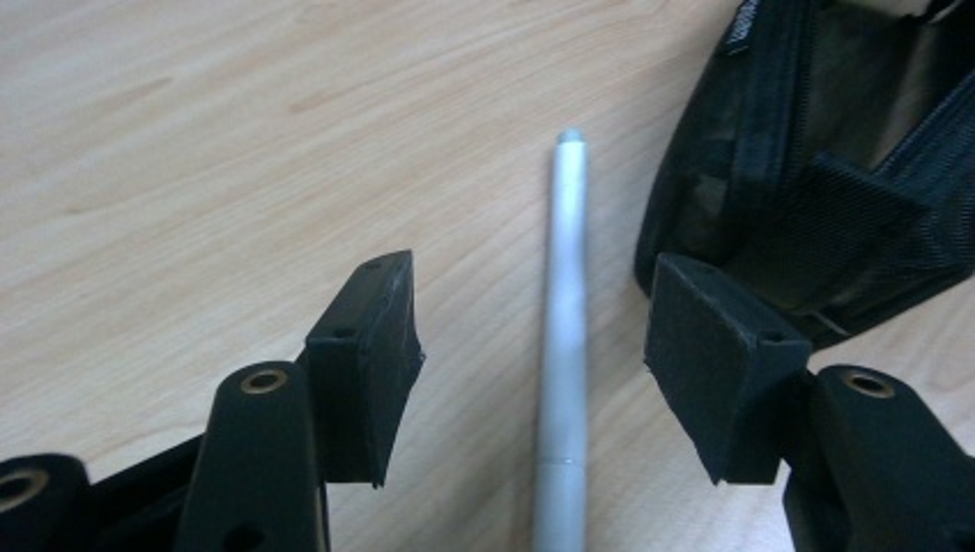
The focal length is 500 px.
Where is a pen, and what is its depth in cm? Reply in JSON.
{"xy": [559, 477], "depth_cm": 12.9}
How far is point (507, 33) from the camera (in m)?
0.23
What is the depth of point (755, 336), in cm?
7.2
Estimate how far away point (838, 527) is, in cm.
6.2
